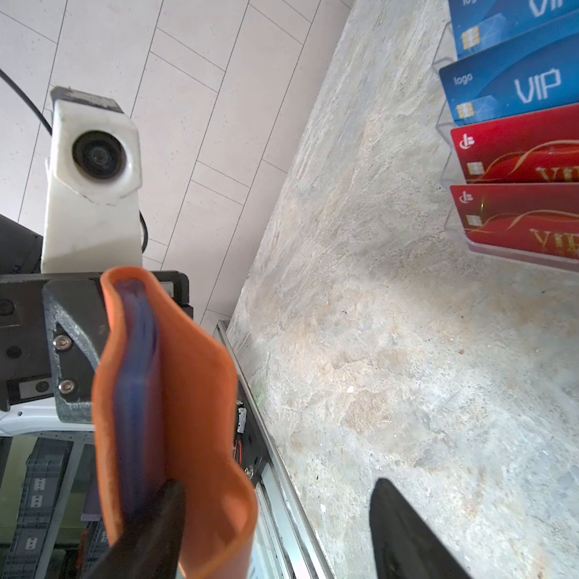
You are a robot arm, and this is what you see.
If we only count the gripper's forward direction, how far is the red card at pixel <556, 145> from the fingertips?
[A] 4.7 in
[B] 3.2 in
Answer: [A]
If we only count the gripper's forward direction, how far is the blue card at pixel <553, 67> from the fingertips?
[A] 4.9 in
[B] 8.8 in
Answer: [A]
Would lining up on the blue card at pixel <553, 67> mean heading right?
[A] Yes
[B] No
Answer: [A]
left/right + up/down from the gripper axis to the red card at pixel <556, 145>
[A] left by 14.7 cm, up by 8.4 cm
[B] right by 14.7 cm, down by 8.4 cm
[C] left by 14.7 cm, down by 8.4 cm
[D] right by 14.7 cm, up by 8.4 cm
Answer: [D]
